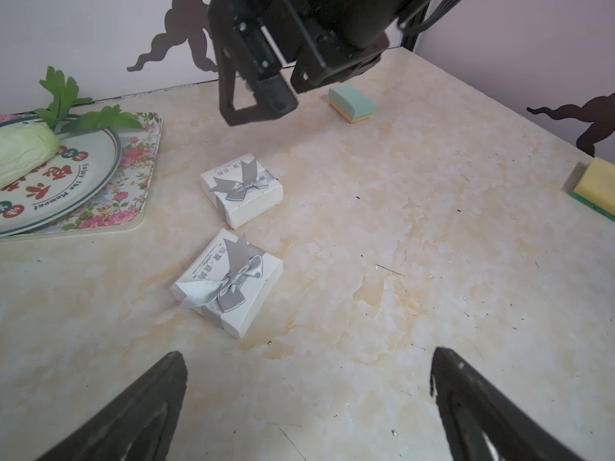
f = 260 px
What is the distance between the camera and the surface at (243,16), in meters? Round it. Approx. 0.14m.
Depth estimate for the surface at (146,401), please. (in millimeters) Approx. 76mm.
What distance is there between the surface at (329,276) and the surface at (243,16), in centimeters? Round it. Approx. 23cm.
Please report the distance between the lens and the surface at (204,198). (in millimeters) Approx. 339mm.
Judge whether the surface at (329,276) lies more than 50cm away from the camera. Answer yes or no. No.
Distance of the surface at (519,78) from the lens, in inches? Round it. Approx. 24in.
